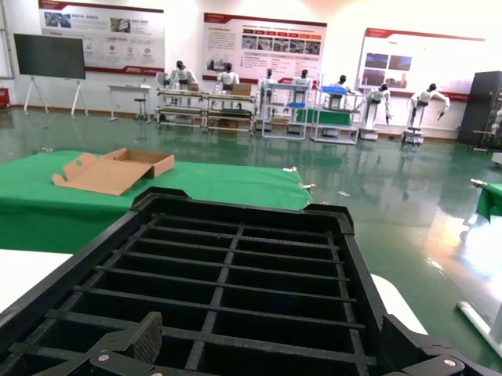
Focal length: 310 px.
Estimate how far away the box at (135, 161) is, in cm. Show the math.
Actual size ~ 28.1 cm
Opposite edges: (101, 157), (173, 167)
Size in pixels = sqrt((173 - 101)**2 + (167 - 157)**2) = 73 px
Distance from the camera = focal length * actual size / size in pixels = 310 * 28.1 / 73 = 119.3 cm
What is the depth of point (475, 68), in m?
7.342
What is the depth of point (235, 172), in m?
1.354
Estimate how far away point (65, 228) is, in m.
0.921
